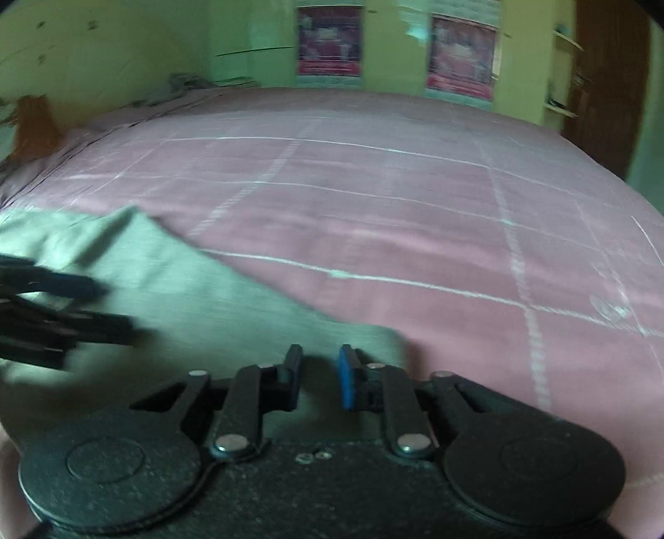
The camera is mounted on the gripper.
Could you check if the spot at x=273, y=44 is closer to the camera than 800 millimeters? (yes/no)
No

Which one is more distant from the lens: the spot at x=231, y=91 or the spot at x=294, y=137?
spot at x=231, y=91

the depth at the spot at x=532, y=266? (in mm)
233

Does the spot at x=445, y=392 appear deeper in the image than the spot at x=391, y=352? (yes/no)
No

